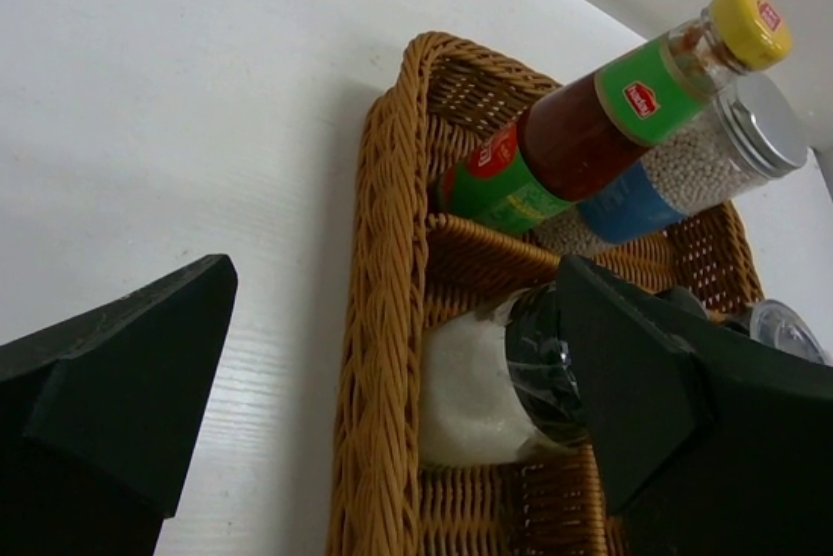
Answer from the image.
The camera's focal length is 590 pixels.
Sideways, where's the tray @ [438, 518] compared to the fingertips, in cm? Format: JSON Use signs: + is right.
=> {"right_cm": 1.7}
